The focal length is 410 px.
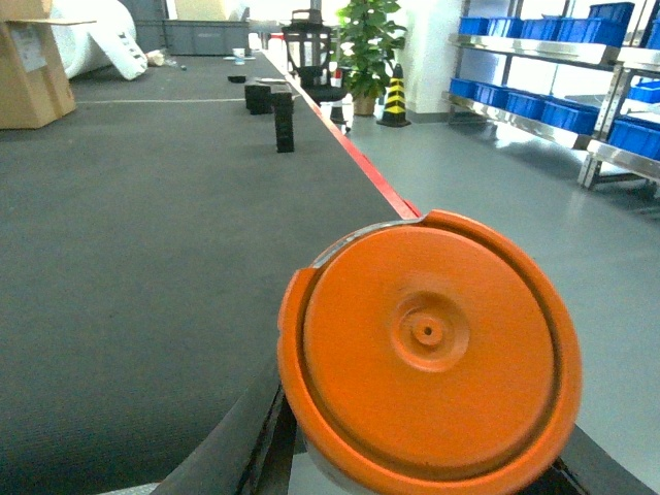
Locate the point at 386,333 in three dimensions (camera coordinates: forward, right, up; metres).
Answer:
(0.067, 0.008, -0.012)

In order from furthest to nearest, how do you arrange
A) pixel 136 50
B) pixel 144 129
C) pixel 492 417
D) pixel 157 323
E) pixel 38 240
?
pixel 136 50 > pixel 144 129 > pixel 38 240 > pixel 157 323 > pixel 492 417

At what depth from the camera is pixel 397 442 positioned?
6.3 centimetres

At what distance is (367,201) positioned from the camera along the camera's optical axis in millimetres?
726

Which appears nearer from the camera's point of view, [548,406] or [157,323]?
[548,406]

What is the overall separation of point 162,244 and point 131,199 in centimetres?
19.1

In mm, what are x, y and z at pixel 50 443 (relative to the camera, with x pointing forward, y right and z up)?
(323, -226, -146)

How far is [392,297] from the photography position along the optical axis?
0.07 metres

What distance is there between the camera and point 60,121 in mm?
1167

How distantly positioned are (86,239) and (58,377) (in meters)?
0.27

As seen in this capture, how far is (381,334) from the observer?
0.07 m

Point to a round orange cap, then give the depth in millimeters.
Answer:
(428, 352), 67 millimeters

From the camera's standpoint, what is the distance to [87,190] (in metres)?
0.74

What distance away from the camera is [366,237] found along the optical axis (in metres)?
0.07

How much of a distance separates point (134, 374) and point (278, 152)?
0.68 m

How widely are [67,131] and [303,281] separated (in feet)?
4.15

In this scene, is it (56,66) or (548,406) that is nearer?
(548,406)

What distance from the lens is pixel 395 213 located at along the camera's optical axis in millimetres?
686
